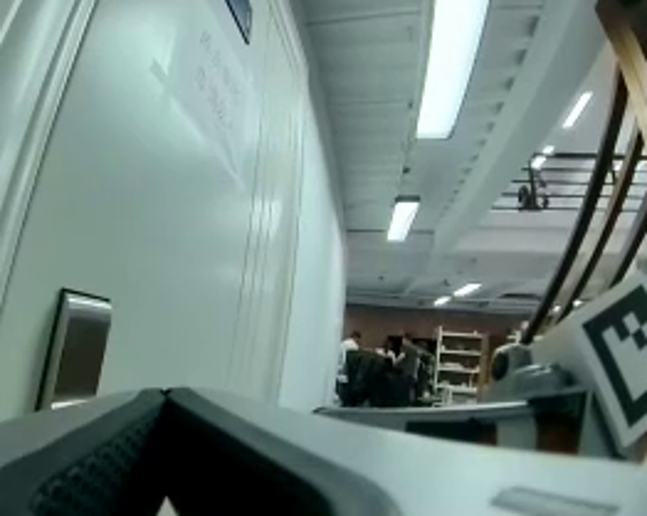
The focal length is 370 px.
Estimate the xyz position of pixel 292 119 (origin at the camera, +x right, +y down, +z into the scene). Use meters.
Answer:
(-0.079, -0.438, 1.176)

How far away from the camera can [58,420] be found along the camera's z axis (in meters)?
0.073

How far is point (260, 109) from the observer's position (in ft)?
2.694

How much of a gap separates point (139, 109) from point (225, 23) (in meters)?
0.362

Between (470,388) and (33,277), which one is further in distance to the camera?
(470,388)

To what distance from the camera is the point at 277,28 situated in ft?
3.179

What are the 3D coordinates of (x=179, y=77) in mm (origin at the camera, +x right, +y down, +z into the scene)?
(-180, -246, 443)

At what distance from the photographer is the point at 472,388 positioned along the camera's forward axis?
578.1cm

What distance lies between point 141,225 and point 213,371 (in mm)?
381

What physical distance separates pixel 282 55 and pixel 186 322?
0.854 m

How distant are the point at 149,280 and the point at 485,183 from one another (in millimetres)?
2985

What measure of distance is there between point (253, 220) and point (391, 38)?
51.86 inches

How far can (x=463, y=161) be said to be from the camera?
2934mm

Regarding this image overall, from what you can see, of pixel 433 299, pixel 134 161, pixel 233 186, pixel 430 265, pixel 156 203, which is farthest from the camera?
pixel 433 299

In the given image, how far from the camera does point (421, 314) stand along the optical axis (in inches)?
222.67

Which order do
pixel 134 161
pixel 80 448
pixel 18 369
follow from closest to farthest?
pixel 80 448 < pixel 18 369 < pixel 134 161

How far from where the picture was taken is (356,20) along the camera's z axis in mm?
1528

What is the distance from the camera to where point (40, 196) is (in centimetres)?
23.0

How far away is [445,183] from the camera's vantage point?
10.851 feet

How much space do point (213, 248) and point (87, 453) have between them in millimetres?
573

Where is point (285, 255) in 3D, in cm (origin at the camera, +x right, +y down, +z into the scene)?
(-11.1, -0.6, 114.9)

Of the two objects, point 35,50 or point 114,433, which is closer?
point 114,433

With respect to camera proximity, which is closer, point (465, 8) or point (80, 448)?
point (80, 448)
